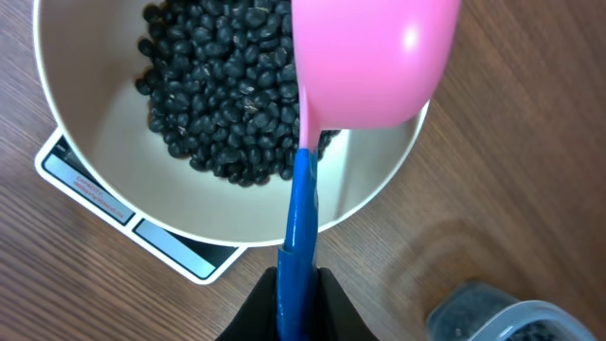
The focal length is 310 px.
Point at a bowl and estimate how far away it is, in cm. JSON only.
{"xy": [89, 31], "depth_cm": 13.8}
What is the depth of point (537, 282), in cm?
31.6
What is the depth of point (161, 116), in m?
0.18
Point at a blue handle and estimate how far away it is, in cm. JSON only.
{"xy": [297, 270], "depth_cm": 7.1}
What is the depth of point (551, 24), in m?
0.26
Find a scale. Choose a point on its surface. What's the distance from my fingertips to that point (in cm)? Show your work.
Where the fingertips would meet: pixel (299, 282), depth ≈ 9.5 cm
Scale: pixel (201, 260), depth ≈ 23.6 cm
Forward = object depth - fingertip depth = 23.6 - 9.5 = 14.1 cm
Right of the fingertips ≈ -7.6 cm
Down from the fingertips ≈ 3.5 cm
Distance = sqrt(forward^2 + right^2 + down^2) = sqrt(14.1^2 + (-7.6)^2 + 3.5^2) = 16.4 cm
